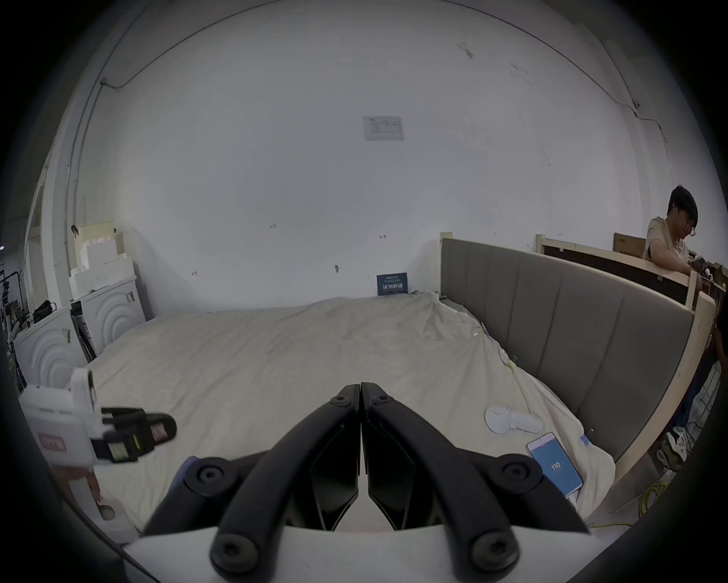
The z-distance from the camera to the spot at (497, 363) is 50 centimeters.
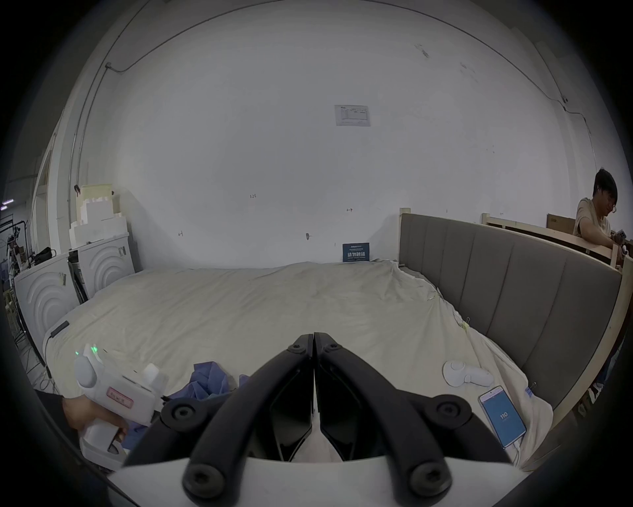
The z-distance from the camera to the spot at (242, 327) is 55 centimeters.
